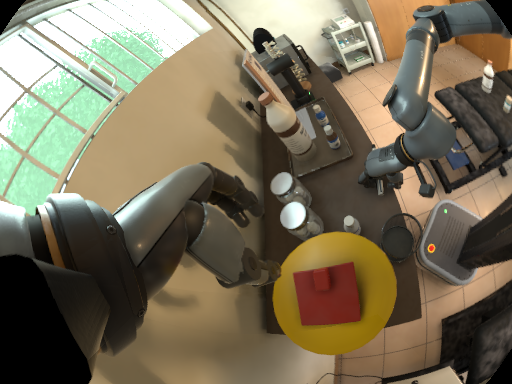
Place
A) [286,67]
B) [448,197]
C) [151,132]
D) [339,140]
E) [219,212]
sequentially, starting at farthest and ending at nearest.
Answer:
[448,197] → [286,67] → [339,140] → [151,132] → [219,212]

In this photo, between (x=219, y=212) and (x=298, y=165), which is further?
(x=298, y=165)

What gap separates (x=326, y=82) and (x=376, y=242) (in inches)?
27.43

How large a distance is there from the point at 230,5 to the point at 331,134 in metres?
2.391

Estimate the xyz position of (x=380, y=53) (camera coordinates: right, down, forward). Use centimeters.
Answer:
(162.9, -181.3, 146.2)

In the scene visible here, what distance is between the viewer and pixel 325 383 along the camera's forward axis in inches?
21.70

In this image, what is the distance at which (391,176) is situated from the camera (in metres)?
0.296

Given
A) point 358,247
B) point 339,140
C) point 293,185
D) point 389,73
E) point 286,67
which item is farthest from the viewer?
point 389,73

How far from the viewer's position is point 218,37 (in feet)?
2.755

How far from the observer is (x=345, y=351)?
161 millimetres

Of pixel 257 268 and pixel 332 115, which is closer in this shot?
pixel 257 268

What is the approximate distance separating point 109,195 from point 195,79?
487 millimetres

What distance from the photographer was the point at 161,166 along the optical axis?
32.8 cm

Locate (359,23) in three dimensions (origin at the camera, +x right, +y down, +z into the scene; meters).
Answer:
(1.199, -1.952, 1.183)

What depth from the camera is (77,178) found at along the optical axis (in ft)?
0.585

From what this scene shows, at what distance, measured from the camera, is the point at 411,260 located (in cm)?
26.6

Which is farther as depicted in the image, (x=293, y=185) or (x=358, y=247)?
(x=293, y=185)

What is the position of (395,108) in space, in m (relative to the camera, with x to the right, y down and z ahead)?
(0.206, -0.123, 0.190)

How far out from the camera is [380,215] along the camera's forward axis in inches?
13.99

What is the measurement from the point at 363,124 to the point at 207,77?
1.549 m

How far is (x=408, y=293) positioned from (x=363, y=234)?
18.2cm

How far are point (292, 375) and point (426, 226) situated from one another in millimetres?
1001

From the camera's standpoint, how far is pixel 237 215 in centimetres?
19.7
